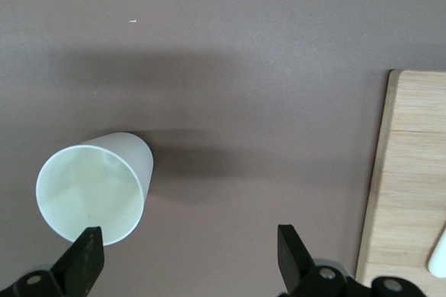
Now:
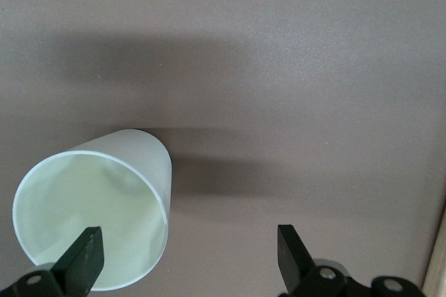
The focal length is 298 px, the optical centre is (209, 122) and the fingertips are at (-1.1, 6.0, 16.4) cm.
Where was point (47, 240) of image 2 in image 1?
[60, 213]
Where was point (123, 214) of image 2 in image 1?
[116, 196]
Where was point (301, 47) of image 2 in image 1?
[265, 59]
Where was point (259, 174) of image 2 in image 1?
[226, 160]
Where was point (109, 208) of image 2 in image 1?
[104, 190]
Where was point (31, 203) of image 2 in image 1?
[48, 186]
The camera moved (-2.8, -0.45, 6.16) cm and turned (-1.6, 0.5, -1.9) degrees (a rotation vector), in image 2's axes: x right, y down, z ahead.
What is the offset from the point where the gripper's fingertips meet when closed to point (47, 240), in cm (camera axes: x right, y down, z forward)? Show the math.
Match in image 1: (60, 213)
Lens distortion: small
With the camera's turn undone = (60, 213) rotated by (1.6, -0.5, 1.9) degrees = (55, 199)
Shift in y = 199 - 240 = -41 px
Pixels from centre = 199 - 122 = 77 px
Depth = (focal length × move down - pixels from centre × move ahead) / shift = (298 × (-0.45) - 77 × 6.16) / (-41) = (-134.1 - 474.32) / (-41) = -608.42 / (-41) = 14.8 cm
Right of the camera = (x - centre x) × depth / focal length = (47 - 209) × 14.8 / 298 = -8.0 cm
Down from the camera = (y - centre y) × depth / focal length = (240 - 122) × 14.8 / 298 = 5.9 cm
Offset = (right, down, depth) - fingertips = (-8.0, 5.9, 14.8) - (-1.1, 6.0, 16.4) = (-6.9, -0.1, -1.6) cm
Between the fingers? no
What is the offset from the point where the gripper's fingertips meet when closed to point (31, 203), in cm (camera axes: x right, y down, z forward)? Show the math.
Match in image 1: (48, 186)
Lens distortion: small
With the camera's turn undone = (48, 186) rotated by (1.6, -0.5, 1.9) degrees = (44, 172)
Shift in y = 172 - 203 = -31 px
Pixels from centre = 172 - 122 = 50 px
Depth = (focal length × move down - pixels from centre × move ahead) / shift = (298 × (-0.45) - 50 × 6.16) / (-31) = (-134.1 - 308) / (-31) = -442.1 / (-31) = 14.3 cm
Right of the camera = (x - centre x) × depth / focal length = (31 - 209) × 14.3 / 298 = -8.5 cm
Down from the camera = (y - centre y) × depth / focal length = (203 - 122) × 14.3 / 298 = 3.9 cm
Offset = (right, down, depth) - fingertips = (-8.5, 3.9, 14.3) - (-1.1, 6.0, 16.4) = (-7.4, -2.1, -2.1) cm
Between the fingers? no
